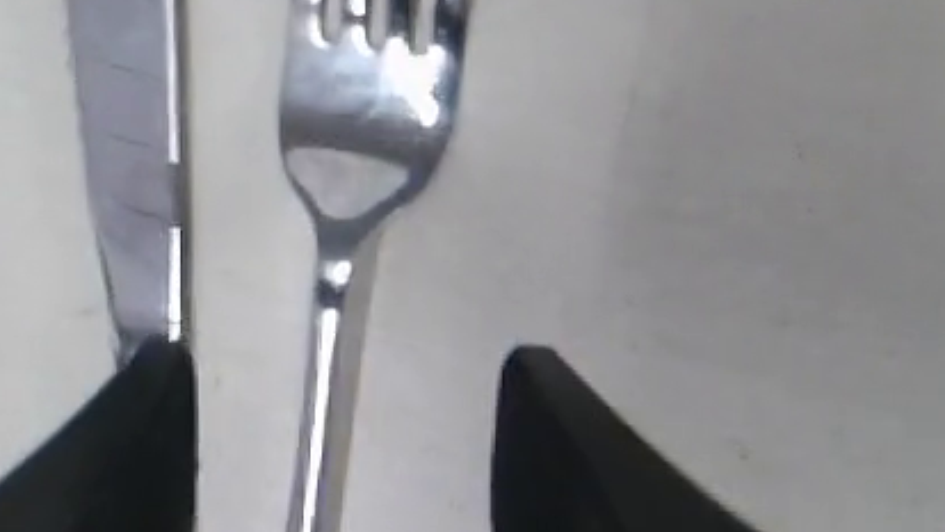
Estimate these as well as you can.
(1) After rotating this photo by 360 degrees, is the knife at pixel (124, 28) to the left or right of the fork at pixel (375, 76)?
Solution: Left.
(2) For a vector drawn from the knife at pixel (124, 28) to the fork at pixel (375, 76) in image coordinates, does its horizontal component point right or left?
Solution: Right.
